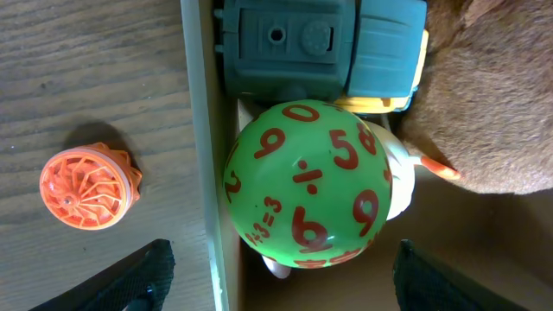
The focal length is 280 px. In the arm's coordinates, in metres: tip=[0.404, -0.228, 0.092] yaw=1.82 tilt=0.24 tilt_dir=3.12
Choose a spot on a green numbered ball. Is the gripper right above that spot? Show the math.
Green numbered ball: pixel (307, 185)
Spot straight below the gripper: (275, 254)
Error right in the image ≈ 0.010 m
Error up in the image ≈ 0.025 m
Image right, in the arm's axes = (cos(yaw), sin(yaw)) = (cos(1.82), sin(1.82)) = (-0.247, 0.969)
Image up, in the arm's axes = (-sin(yaw), cos(yaw)) = (-0.969, -0.247)
Move = error right × image right + error up × image up = 0.010 × (-0.247, 0.969) + 0.025 × (-0.969, -0.247) = (-0.027, 0.004) m
New position = tip + move = (0.404, -0.228) + (-0.027, 0.004) = (0.377, -0.224) m
Distance to move = √((-0.027)² + 0.004²) = 0.027 m
Lined up (within 0.02 m)? 0.027 ≥ 0.02, so no
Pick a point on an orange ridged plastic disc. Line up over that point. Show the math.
Orange ridged plastic disc: pixel (89, 185)
Spot straight below the gripper: (275, 254)
Error right in the image ≈ -0.104 m
Error up in the image ≈ 0.000 m
Image right, in the arm's axes = (cos(yaw), sin(yaw)) = (cos(1.82), sin(1.82)) = (-0.247, 0.969)
Image up, in the arm's axes = (-sin(yaw), cos(yaw)) = (-0.969, -0.247)
Move = error right × image right + error up × image up = -0.104 × (-0.247, 0.969) + 0.000 × (-0.969, -0.247) = (0.026, -0.101) m
New position = tip + move = (0.404, -0.228) + (0.026, -0.101) = (0.430, -0.329) m
Distance to move = √(0.026² + (-0.101)²) = 0.104 m
Lined up before the move (within 0.02 m)? 0.104 ≥ 0.02, so no
